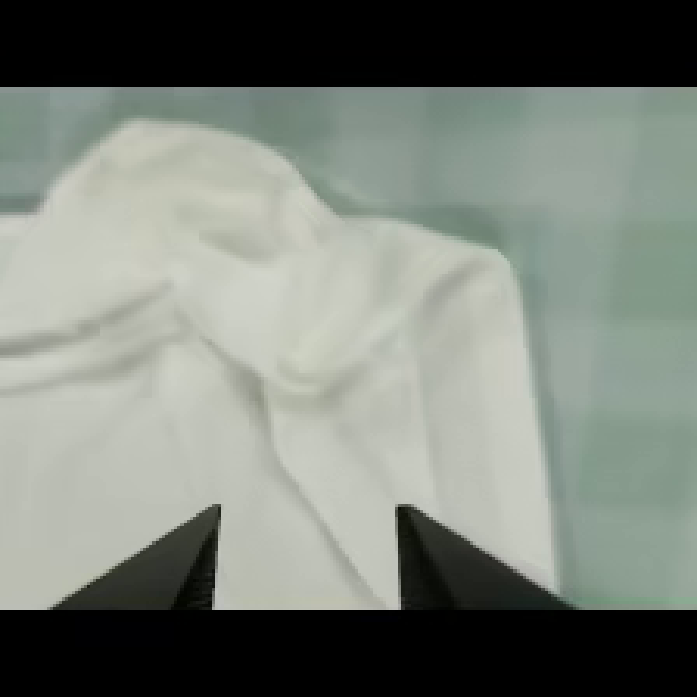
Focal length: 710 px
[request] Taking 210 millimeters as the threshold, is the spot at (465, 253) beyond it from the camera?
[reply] yes
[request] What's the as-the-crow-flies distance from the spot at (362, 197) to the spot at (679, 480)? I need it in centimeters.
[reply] about 17.4 centimeters
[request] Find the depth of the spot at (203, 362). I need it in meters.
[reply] about 0.355 meters
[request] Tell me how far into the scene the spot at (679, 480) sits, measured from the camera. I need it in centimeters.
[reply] about 28.2 centimeters
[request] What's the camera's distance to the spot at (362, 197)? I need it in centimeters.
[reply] about 31.0 centimeters
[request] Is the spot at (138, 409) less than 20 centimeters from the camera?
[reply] no
